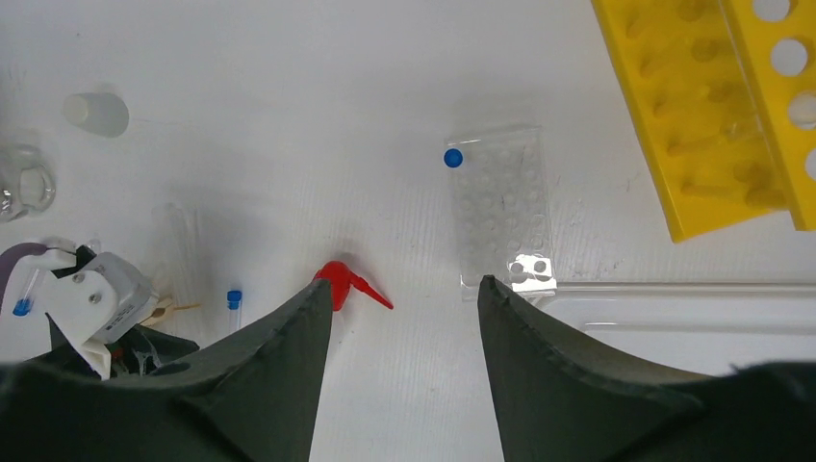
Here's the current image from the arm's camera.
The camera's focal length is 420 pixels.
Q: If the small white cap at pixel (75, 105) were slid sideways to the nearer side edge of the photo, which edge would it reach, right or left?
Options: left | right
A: left
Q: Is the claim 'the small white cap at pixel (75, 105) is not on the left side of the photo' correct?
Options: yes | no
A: no
